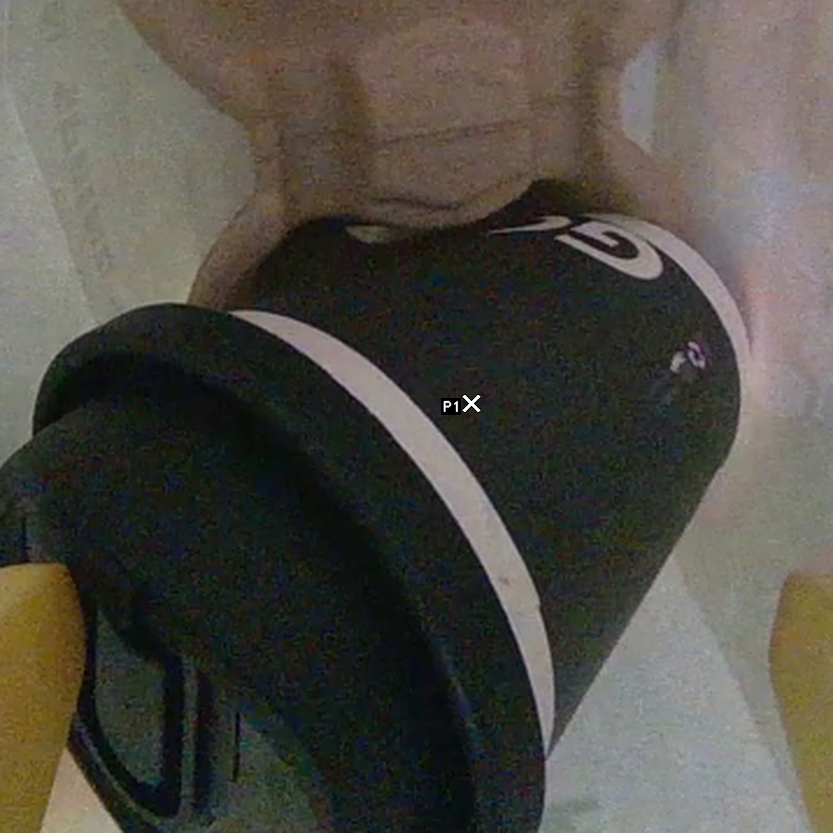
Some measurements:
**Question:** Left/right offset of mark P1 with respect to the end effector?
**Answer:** right 4 millimeters

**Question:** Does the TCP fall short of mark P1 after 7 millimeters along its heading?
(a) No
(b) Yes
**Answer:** b

